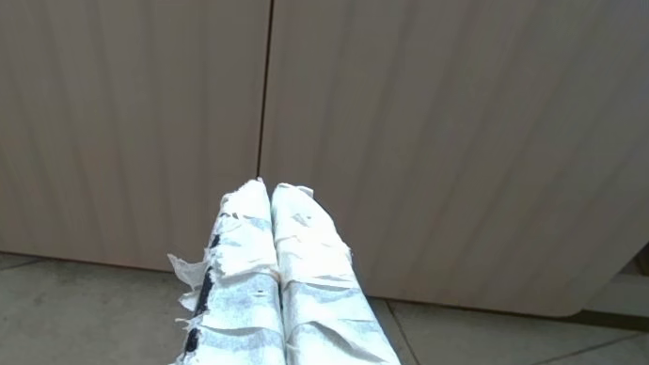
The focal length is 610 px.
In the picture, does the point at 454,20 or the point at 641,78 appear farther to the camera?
the point at 641,78

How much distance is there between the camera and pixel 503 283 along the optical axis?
2.656ft

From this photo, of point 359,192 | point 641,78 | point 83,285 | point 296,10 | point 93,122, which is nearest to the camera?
point 296,10

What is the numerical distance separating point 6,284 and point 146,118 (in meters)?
0.416

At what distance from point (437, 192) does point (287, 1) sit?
0.902 ft

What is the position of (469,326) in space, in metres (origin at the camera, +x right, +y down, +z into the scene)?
(0.199, 0.205, 0.895)

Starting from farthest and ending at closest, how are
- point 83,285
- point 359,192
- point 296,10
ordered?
1. point 83,285
2. point 359,192
3. point 296,10

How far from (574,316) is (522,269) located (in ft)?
0.653

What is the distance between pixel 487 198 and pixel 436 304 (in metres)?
0.274

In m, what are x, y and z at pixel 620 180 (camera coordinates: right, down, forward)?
(0.281, 0.001, 0.656)

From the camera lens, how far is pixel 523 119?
59.8cm

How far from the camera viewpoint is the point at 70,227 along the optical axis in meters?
0.755

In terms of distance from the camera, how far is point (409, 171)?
0.655m

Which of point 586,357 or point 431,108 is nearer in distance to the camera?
point 431,108

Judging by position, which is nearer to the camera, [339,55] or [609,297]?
[339,55]

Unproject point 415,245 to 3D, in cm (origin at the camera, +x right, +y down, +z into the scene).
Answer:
(10.3, 7.7, 75.3)

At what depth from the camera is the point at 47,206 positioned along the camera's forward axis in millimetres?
720

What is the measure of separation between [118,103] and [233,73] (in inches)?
4.85

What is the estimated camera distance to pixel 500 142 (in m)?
0.622

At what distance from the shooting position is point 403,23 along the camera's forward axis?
523 millimetres

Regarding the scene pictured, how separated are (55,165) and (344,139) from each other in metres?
0.321

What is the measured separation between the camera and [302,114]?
598 mm

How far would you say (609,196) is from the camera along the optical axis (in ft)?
2.208
